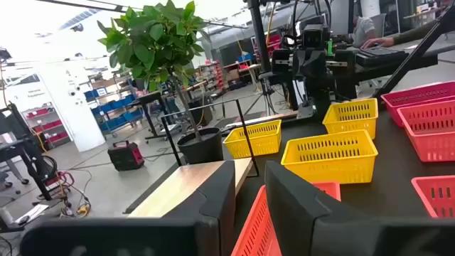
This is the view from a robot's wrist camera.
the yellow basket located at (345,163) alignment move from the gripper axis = Right 0.226 m, down 0.170 m
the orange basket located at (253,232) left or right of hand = Right
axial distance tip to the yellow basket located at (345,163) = 0.321 m
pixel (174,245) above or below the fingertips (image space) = Below
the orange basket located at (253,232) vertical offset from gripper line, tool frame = Down 0.203 m
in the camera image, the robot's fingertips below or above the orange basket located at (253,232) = Above
